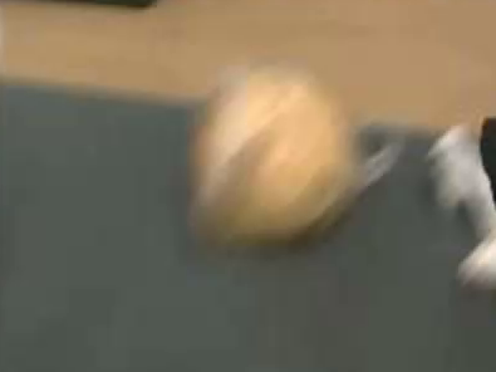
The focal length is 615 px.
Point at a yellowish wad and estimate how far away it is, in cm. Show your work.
Pixel: (273, 156)
Endpoints: (192, 155), (360, 155)
Apparent size = 360 - 192 = 168 px
Actual size ≈ 8.5 cm
Distance from the camera = focal length × actual size / apparent size = 615 × 8.5 / 168 = 31.1 cm
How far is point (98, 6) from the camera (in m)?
0.607
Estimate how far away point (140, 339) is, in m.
0.269
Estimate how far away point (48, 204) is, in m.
0.348
